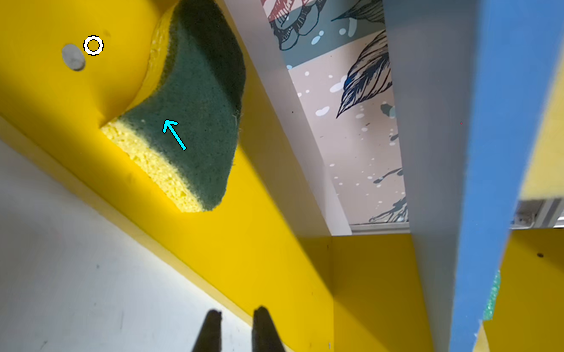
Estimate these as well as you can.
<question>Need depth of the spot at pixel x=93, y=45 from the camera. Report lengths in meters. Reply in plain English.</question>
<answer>The camera is separated from the spot at pixel x=93, y=45 by 0.109 m.</answer>
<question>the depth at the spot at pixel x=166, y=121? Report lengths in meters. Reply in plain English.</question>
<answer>Relative to the camera, the spot at pixel x=166, y=121 sits at a depth of 0.115 m.</answer>
